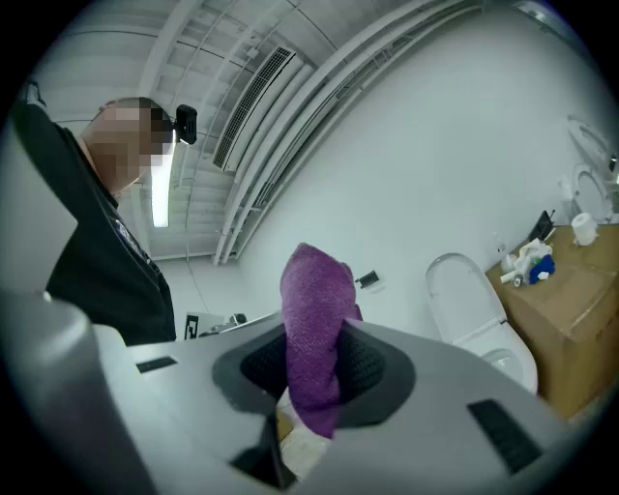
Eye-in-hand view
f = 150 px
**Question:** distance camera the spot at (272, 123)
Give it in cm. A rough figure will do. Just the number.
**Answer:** 109

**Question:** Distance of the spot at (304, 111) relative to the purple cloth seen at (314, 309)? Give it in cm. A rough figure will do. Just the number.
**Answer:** 162

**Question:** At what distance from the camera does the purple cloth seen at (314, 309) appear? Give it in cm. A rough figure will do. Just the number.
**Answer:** 9

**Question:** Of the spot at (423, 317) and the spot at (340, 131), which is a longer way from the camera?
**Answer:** spot at (340, 131)

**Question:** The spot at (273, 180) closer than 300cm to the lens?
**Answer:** yes

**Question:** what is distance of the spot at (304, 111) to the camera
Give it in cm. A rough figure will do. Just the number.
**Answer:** 106

